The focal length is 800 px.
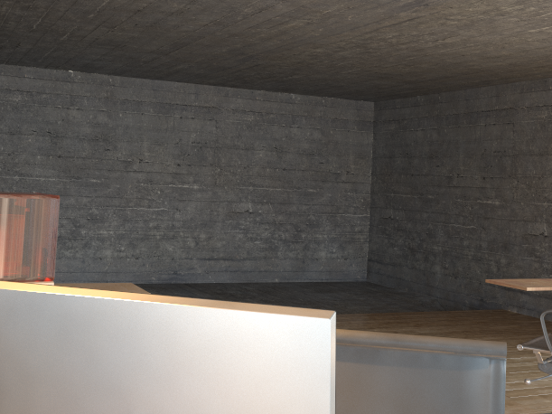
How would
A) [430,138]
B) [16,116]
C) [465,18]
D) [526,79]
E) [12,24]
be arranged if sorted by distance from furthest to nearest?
[430,138], [16,116], [526,79], [12,24], [465,18]

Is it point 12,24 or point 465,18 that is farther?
point 12,24

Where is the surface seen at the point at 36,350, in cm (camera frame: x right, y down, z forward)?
(-30, 18, 105)

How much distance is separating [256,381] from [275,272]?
10070 millimetres

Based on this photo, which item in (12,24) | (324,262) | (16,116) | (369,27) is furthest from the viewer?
(324,262)

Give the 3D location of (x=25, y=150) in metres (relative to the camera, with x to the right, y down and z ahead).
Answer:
(-2.99, -0.68, 9.63)

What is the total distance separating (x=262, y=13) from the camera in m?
5.79

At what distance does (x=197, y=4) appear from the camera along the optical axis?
563 cm

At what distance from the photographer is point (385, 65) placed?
7.98m

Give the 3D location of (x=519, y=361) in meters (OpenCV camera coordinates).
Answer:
(1.86, 1.17, 6.19)

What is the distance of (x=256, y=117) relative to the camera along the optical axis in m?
10.8

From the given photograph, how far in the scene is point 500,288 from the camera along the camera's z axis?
8900 mm

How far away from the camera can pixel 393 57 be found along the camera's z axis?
746cm

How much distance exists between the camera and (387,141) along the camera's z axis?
11164mm

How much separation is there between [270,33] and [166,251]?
4500 millimetres

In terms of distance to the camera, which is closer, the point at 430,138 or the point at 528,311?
the point at 528,311

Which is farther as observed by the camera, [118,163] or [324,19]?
[118,163]

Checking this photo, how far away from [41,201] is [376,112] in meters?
8.23

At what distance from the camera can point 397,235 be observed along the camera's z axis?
10.9m

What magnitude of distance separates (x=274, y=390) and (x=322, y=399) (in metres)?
0.06

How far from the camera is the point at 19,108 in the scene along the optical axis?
9.56 metres

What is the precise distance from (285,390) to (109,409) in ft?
0.76

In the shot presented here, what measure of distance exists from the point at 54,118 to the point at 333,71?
352 centimetres
